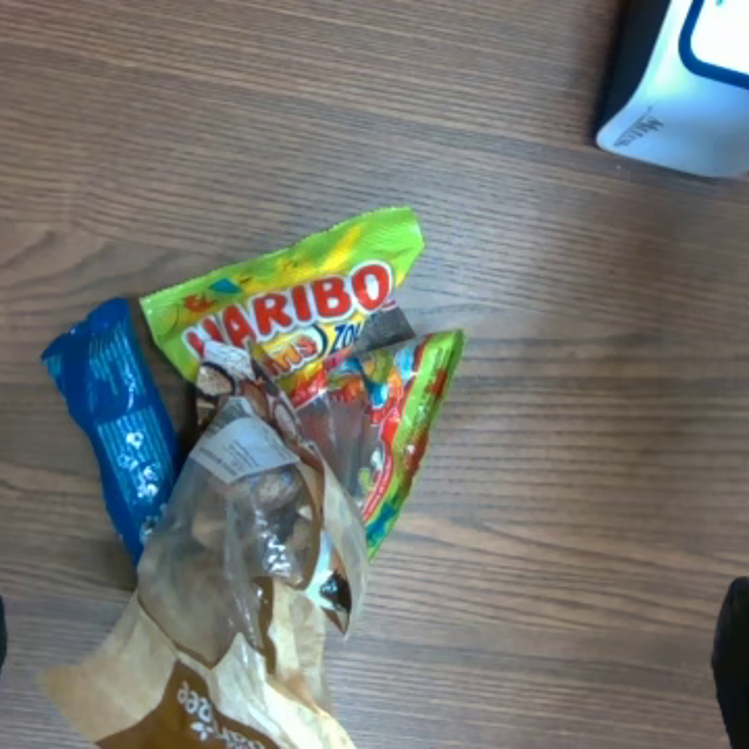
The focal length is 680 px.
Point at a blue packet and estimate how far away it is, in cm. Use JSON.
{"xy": [90, 356], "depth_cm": 30.2}
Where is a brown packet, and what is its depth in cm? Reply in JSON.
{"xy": [202, 677], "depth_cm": 27.1}
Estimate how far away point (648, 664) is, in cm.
39.5
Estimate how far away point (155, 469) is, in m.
0.32
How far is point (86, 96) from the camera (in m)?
0.34
